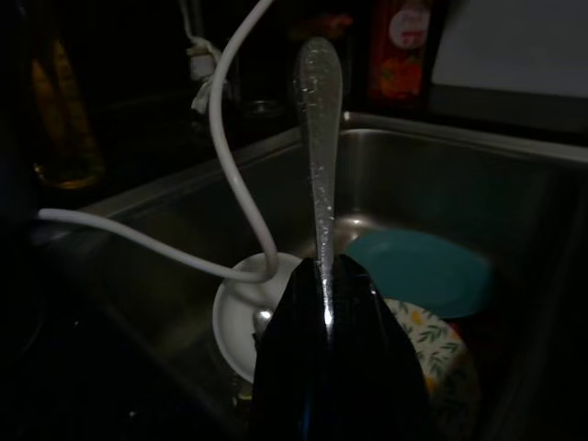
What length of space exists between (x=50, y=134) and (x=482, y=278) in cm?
51.9

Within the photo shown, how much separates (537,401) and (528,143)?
38.7 centimetres

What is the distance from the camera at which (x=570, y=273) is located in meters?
0.261

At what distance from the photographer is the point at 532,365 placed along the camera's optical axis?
194 millimetres

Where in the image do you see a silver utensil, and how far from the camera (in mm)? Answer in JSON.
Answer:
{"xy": [319, 138], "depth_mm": 111}

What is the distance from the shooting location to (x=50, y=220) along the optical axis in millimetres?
311

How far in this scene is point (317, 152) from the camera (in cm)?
11.0

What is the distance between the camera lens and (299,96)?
11.7 centimetres

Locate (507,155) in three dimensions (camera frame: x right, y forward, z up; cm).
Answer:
(26.5, 47.2, 7.9)

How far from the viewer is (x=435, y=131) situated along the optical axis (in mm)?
523

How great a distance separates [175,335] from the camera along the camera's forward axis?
408mm

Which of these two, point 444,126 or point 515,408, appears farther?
point 444,126

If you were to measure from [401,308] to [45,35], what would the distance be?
0.420 m

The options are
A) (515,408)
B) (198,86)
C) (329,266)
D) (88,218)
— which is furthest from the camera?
(198,86)

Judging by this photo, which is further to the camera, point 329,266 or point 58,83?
point 58,83

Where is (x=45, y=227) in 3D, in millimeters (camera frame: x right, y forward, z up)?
(-211, 310, -7)

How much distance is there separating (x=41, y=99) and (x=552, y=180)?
549 millimetres

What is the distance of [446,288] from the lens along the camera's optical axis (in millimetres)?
481
